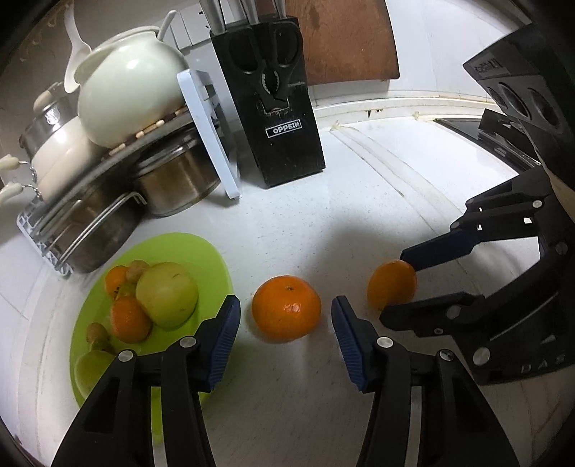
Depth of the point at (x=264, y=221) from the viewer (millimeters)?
230 millimeters
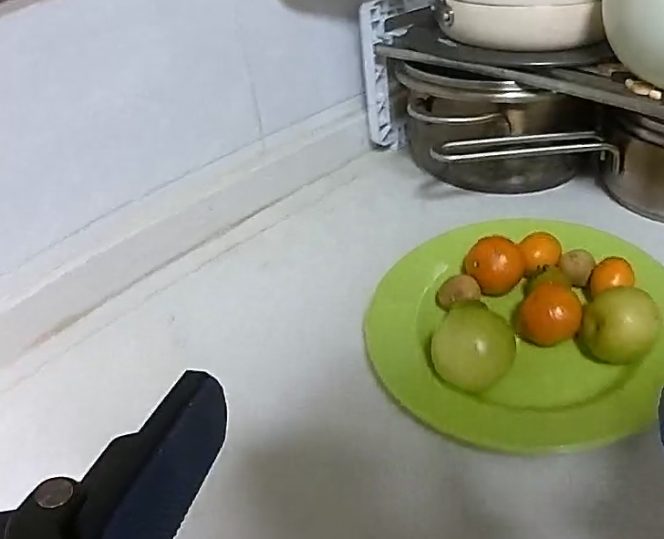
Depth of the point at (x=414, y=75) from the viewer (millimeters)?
477 millimeters
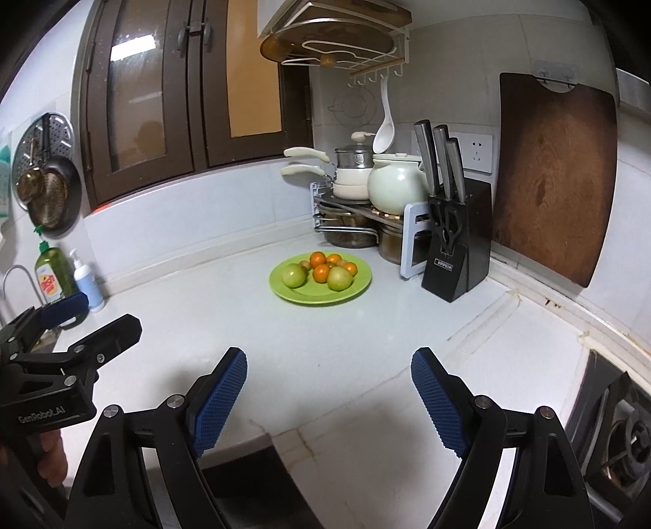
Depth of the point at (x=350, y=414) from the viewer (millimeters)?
275 millimeters
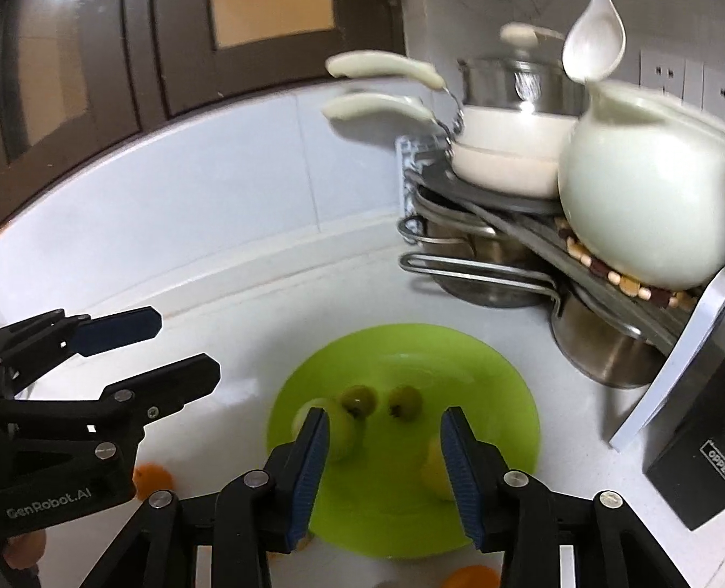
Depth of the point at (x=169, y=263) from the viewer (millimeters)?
413 millimeters
